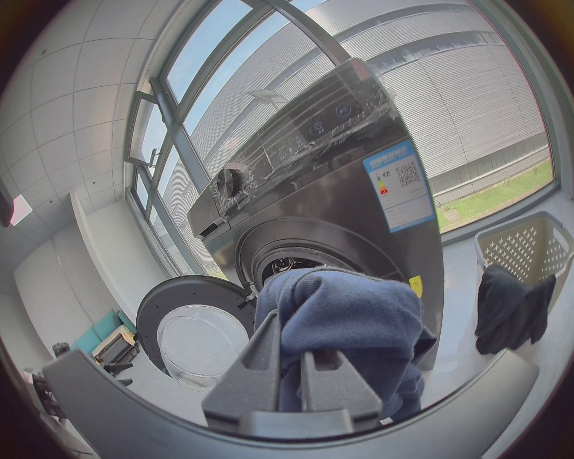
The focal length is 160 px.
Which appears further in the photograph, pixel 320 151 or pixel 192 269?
pixel 192 269

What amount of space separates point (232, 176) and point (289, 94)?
926mm

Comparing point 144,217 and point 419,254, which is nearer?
point 419,254

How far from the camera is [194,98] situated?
42.51 inches

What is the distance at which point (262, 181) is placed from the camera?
25.0 centimetres

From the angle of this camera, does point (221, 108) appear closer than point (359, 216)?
No

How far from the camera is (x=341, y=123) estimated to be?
16.0cm

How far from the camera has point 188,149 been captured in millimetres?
1311

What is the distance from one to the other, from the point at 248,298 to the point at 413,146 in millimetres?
521

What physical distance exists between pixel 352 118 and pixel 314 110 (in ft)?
0.169

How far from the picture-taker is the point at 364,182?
0.187 metres

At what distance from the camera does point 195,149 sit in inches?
54.32

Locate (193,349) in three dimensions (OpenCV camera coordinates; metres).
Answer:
(-0.275, 0.355, 0.339)

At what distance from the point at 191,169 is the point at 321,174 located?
5.032 feet

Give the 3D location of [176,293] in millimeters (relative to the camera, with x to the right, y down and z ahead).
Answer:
(-317, 186, 365)

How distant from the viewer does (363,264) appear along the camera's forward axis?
0.252 meters

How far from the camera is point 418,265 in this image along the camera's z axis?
19.6cm
